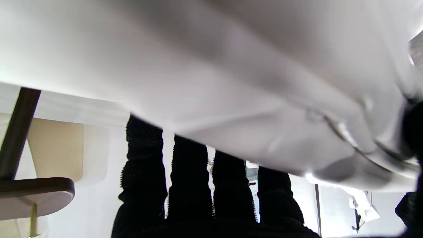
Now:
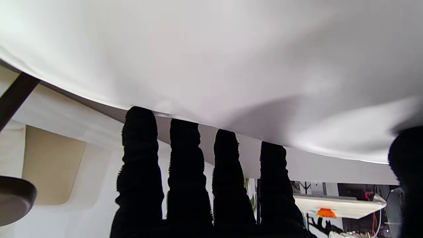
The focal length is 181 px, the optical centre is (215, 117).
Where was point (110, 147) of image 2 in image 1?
[106, 125]
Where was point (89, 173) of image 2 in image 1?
[94, 151]
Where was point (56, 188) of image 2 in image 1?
[68, 169]
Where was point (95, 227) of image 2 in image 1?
[110, 194]
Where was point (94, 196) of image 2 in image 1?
[102, 170]
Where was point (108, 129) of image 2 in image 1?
[100, 108]
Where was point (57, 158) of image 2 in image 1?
[60, 143]
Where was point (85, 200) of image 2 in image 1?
[96, 175]
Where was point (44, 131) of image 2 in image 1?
[40, 120]
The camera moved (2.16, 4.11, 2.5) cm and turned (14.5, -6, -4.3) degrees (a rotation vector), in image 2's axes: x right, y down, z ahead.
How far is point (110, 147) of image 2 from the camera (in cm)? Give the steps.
Same point in image 1: (106, 125)
Lens distortion: small
Corrected for the turn = (106, 125) rotated by (-14.5, 6, 4.3) degrees = (125, 163)
Parallax in y = 163 − 147 = 16 px
Pixels from centre = 163 − 117 = 46 px
Depth = (focal length × move down − pixels from centre × move ahead) / parallax = (181 × 4.11 − 46 × 2.5) / 16 = (743.91 − 115) / 16 = 628.91 / 16 = 39.3 cm
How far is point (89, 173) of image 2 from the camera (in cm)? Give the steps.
Same point in image 1: (94, 151)
Lens distortion: small
Corrected for the turn = (94, 151) rotated by (-14.5, 6, 4.3) degrees = (108, 189)
Parallax in x = 108 − 89 = 19 px
Pixels from centre = 108 − 215 = -107 px
Depth = (focal length × move right − pixels from centre × move ahead) / parallax = (181 × 2.16 − (-107) × 2.5) / 19 = (390.96 − (-267.5)) / 19 = 658.46 / 19 = 34.7 cm
